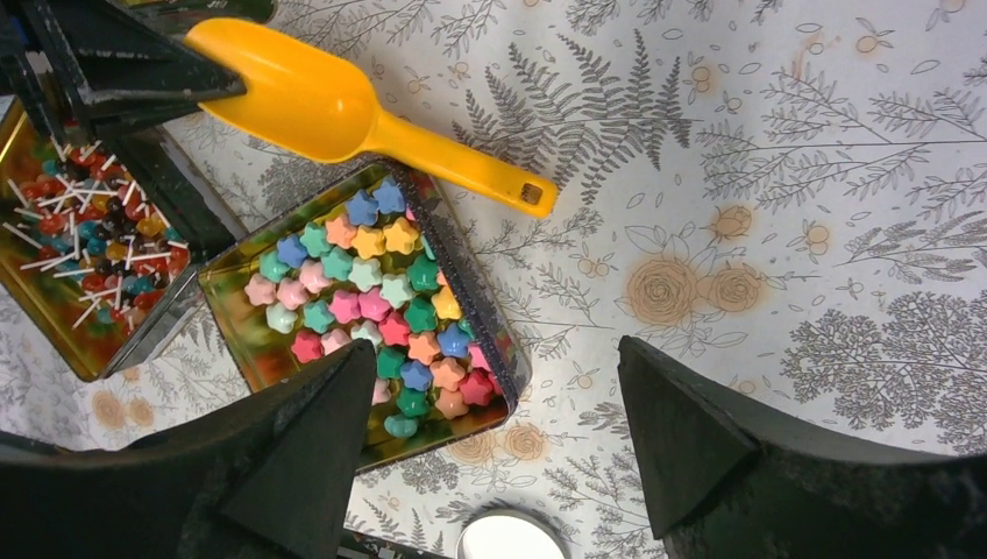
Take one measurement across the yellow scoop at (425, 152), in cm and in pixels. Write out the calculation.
True size ≈ 20.1 cm
Endpoints: (220, 64), (551, 207)
Size in pixels = sqrt((551 - 220)^2 + (207 - 64)^2) = 361 px
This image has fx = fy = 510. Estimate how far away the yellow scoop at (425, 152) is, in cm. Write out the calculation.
Distance from the camera = focal length * true size / size in pixels = 510 * 20.1 / 361 = 28.4 cm
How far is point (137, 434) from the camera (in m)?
0.464
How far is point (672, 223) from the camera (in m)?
0.296
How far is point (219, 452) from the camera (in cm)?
6.9
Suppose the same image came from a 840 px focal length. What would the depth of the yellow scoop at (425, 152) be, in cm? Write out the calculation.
Distance from the camera = focal length * true size / size in pixels = 840 * 20.1 / 361 = 46.8 cm
